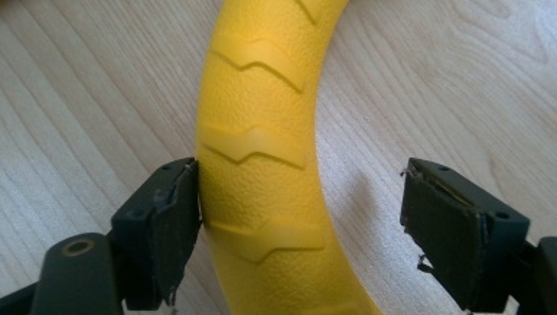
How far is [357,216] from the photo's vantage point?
0.123 meters

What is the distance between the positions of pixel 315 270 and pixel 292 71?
0.180 feet

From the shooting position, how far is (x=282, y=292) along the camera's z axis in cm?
7.6

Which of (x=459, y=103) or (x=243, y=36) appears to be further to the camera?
(x=459, y=103)

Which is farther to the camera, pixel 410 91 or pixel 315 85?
pixel 410 91

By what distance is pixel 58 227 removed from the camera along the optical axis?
12.1 cm

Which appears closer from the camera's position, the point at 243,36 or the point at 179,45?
the point at 243,36

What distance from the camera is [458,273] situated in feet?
0.235

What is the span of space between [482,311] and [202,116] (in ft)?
0.259

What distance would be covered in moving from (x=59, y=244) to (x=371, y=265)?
10.3 cm

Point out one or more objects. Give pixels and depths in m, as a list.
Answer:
- tube (257, 153): 0.084 m

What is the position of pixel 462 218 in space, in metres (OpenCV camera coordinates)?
(0.041, 0.014, 0.069)

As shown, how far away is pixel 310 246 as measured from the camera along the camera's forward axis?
3.26 inches

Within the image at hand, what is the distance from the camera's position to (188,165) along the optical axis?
0.081 metres

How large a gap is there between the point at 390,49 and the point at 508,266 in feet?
0.316

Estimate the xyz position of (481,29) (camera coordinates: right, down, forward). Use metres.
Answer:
(0.087, -0.055, 0.135)

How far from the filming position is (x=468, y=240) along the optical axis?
0.068 meters

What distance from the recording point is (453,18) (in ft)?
0.446
